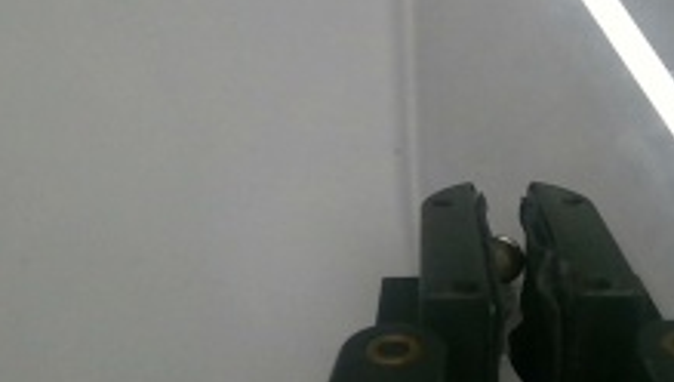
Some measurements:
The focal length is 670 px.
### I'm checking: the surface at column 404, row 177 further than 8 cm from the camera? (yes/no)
yes

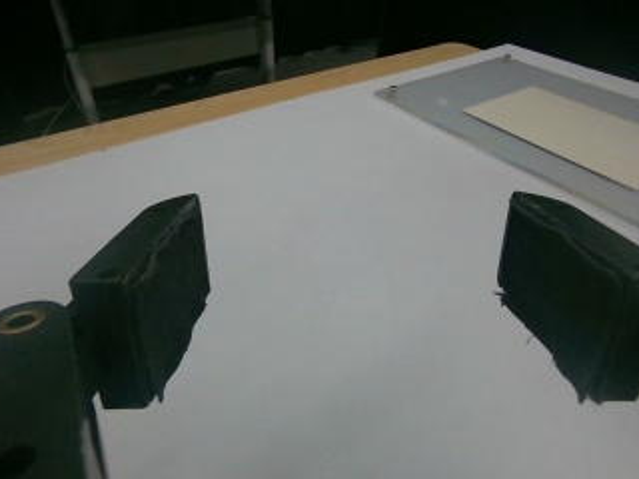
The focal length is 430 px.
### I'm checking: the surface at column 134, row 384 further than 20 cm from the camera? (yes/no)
no

